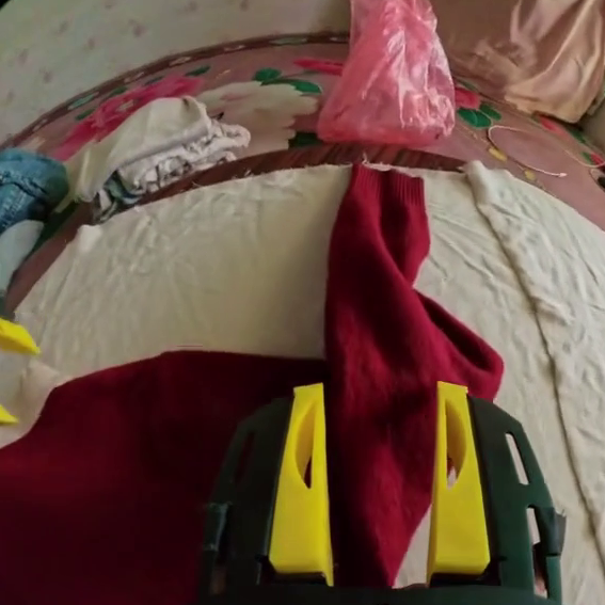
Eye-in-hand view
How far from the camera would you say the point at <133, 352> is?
Around 26.9 centimetres.

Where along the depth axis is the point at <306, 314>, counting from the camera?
Around 27.8 centimetres.

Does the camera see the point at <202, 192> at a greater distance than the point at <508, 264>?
Yes.

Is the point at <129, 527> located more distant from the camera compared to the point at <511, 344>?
No.

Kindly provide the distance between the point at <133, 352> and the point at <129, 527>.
Around 15.4 centimetres.

